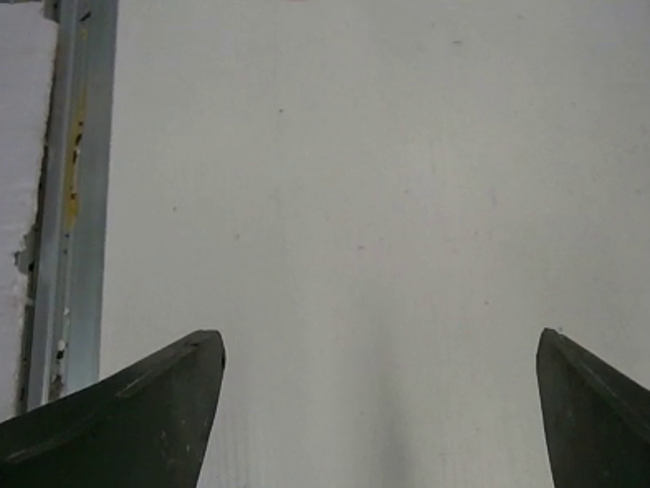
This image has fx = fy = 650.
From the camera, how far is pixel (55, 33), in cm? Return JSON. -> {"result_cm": 41.1}
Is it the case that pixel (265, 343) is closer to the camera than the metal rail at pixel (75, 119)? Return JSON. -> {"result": true}
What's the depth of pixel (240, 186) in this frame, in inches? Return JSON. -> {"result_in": 14.3}
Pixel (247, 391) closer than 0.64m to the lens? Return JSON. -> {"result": true}
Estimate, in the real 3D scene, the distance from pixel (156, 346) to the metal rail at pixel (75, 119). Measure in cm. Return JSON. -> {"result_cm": 14.7}
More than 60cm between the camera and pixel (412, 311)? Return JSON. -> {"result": false}
